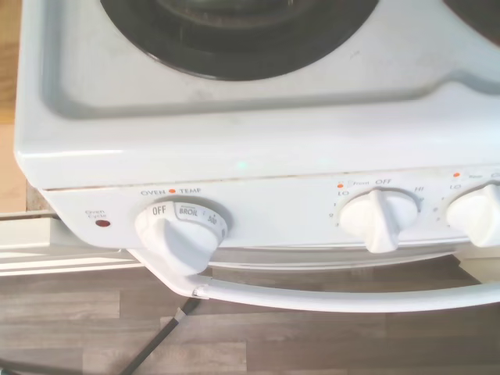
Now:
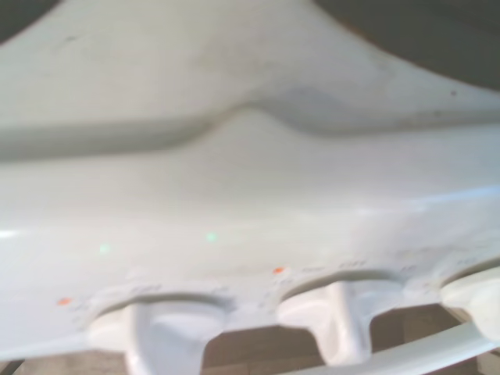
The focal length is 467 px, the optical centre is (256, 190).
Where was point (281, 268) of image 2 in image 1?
[458, 173]
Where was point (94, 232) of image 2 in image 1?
[377, 137]
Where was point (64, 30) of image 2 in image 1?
[356, 48]
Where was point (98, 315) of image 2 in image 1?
[351, 199]
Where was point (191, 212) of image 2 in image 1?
[423, 128]
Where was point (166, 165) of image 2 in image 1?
[411, 106]
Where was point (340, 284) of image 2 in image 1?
[491, 186]
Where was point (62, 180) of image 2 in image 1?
[364, 113]
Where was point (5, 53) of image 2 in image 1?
[329, 59]
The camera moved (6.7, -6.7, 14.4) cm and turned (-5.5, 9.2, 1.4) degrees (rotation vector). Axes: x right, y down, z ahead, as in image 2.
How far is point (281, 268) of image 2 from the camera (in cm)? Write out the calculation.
In image 1: (458, 173)
Lens distortion: small
Corrected for the turn = (458, 173) rotated by (5.5, -9.2, -1.4) degrees = (374, 126)
Parallax in y = 126 - 268 = -142 px
Pixels from centre = 126 - 190 = -64 px
Depth = (focal length * move down - pixels from centre * move ahead) / parallax = (467 * (-6.7) - (-64) * 14.4) / (-142) = (-3128.9 - (-921.6)) / (-142) = -2207.3 / (-142) = 15.5 cm
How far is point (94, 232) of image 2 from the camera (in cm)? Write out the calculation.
In image 1: (377, 137)
Lens distortion: small
Corrected for the turn = (377, 137) rotated by (5.5, -9.2, -1.4) degrees = (299, 91)
Parallax in x = 299 - 94 = 205 px
Pixels from centre = 299 - 256 = 43 px
Depth = (focal length * move right - pixels from centre * move ahead) / parallax = (467 * 6.7 - 43 * 14.4) / 205 = (3128.9 - 619.2) / 205 = 2509.7 / 205 = 12.2 cm
